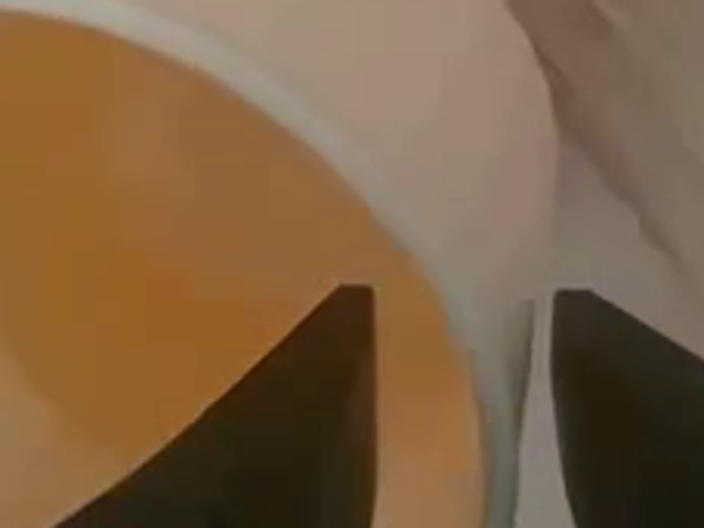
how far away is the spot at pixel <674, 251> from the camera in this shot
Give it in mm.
That's 173 mm.
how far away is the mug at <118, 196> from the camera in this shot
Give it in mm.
That's 165 mm.
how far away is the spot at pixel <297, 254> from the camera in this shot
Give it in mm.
That's 175 mm.
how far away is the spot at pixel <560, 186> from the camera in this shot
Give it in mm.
That's 173 mm.
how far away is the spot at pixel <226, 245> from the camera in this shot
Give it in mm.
That's 175 mm.
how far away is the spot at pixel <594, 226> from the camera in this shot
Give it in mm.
That's 175 mm.
